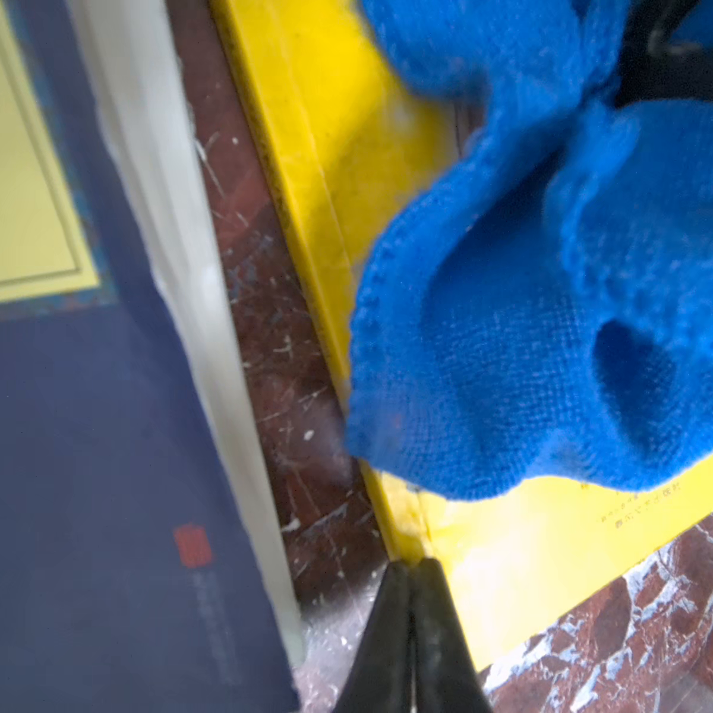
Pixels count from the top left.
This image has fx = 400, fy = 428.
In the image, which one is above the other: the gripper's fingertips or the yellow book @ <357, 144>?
the yellow book @ <357, 144>
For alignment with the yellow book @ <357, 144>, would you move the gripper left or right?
left
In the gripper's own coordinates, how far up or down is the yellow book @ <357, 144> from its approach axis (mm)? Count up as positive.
87
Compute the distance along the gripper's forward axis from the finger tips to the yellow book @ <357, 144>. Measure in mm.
30
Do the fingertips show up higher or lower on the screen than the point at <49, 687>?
higher
